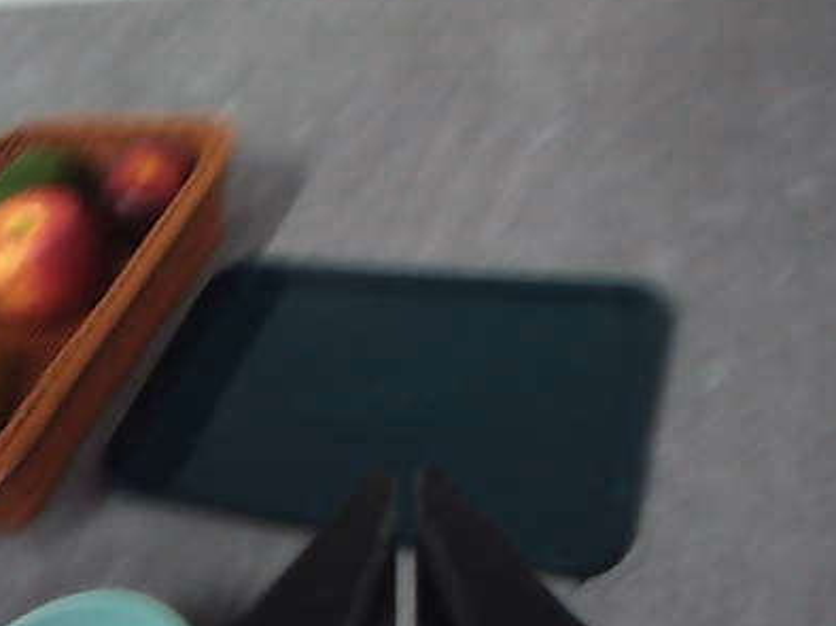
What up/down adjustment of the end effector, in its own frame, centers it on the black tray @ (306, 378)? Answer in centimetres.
Shift 16.0 centimetres down.
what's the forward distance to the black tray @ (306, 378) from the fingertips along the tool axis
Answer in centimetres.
The black tray: 33.8 centimetres.
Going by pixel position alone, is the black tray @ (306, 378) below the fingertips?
No.
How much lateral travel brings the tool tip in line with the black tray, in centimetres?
Probably 4.9 centimetres to the left.
